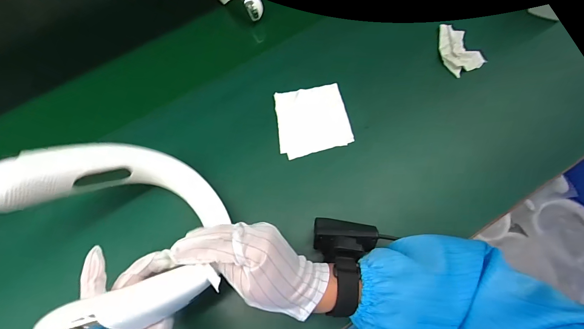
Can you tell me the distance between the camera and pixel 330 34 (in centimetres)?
50.6

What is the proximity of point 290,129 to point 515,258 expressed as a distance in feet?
2.878

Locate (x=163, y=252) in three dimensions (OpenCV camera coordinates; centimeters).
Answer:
(-12.6, 8.6, 30.7)

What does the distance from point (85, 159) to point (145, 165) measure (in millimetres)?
62

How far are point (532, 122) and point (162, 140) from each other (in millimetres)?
496

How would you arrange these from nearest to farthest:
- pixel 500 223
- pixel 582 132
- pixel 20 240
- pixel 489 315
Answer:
pixel 489 315
pixel 582 132
pixel 20 240
pixel 500 223

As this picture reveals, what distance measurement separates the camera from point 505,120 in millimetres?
426

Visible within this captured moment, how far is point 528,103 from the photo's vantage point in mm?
417

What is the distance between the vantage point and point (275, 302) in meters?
0.286

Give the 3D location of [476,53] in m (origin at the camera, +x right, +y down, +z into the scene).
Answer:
(0.274, -0.164, 0.465)

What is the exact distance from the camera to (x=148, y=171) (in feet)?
1.214

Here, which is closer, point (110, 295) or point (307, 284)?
point (110, 295)

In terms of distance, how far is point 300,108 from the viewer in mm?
454

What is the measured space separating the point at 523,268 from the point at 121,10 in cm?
174.8

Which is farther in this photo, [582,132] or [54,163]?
[582,132]

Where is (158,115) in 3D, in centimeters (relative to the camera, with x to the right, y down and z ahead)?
(-19.5, -7.1, 45.9)

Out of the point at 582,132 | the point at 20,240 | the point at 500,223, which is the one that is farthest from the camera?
the point at 500,223

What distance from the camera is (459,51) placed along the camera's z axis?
0.471 meters

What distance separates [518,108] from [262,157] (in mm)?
353

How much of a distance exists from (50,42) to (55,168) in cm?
136.0

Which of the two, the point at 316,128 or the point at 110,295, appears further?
the point at 316,128

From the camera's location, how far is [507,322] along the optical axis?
0.269 metres

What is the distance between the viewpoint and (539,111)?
1.326 ft
